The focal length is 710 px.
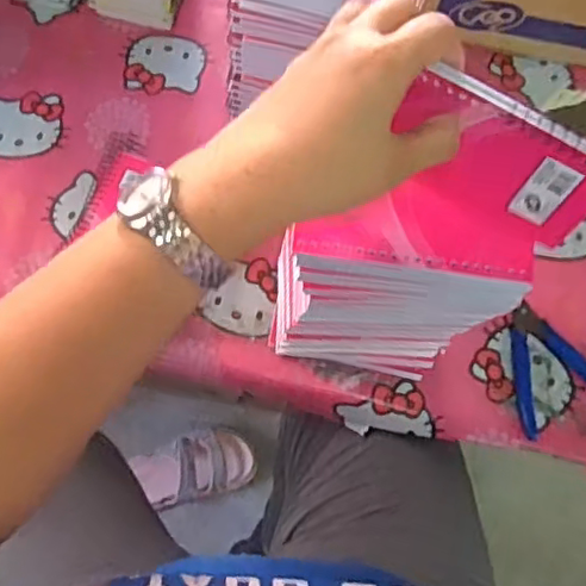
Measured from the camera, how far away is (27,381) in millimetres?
289

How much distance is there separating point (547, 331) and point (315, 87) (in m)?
0.415

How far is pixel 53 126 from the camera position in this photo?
26.07 inches

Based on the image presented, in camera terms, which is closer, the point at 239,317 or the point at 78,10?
the point at 239,317

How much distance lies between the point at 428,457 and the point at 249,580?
13.71 inches

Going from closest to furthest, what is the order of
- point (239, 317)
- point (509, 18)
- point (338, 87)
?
point (338, 87) < point (239, 317) < point (509, 18)

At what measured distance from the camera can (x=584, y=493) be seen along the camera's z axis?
4.104ft

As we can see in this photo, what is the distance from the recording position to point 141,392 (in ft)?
4.331

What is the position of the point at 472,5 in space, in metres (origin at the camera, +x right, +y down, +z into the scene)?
(0.169, -0.275, 0.673)

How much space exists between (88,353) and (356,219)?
167 millimetres

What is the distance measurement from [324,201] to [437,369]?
34.4cm

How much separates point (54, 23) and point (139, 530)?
0.546m

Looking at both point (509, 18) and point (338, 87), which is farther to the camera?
point (509, 18)

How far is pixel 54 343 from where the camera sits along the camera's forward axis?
11.47 inches

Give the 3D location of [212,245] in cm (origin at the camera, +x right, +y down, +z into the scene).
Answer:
(-3.4, -2.0, 29.1)

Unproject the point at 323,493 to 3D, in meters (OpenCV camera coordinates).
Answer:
(0.024, 0.171, 0.627)

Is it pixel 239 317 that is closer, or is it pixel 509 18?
pixel 239 317

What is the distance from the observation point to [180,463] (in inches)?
47.12

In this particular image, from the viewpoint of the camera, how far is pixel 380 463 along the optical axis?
639 millimetres

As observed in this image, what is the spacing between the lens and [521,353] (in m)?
0.627

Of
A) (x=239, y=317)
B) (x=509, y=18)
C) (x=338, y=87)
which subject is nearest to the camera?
(x=338, y=87)

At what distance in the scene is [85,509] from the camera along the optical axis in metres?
0.748

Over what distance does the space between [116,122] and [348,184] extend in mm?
429
